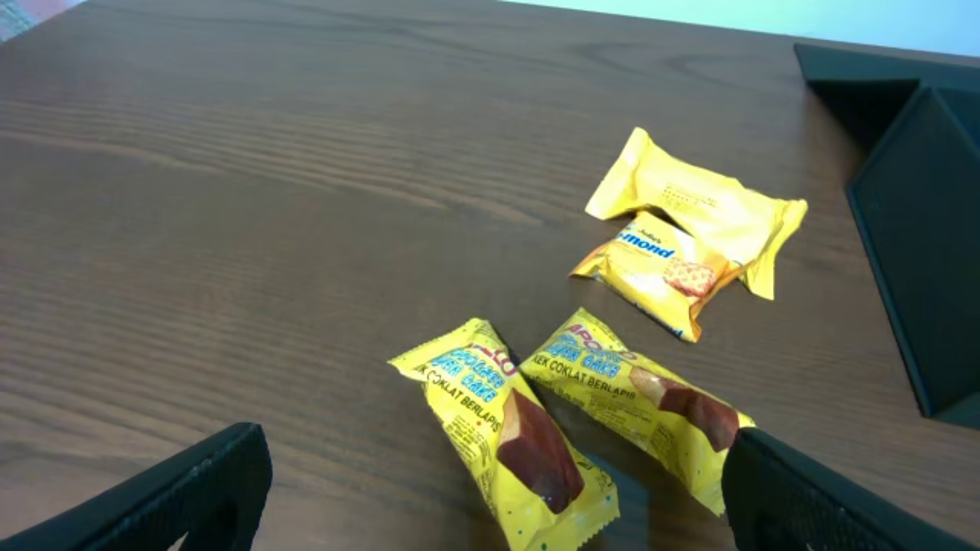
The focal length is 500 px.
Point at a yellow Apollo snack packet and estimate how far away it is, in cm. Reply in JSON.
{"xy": [740, 221], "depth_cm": 27.9}
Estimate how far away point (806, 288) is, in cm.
28.7
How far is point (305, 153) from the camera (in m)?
0.357
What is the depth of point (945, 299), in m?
0.239
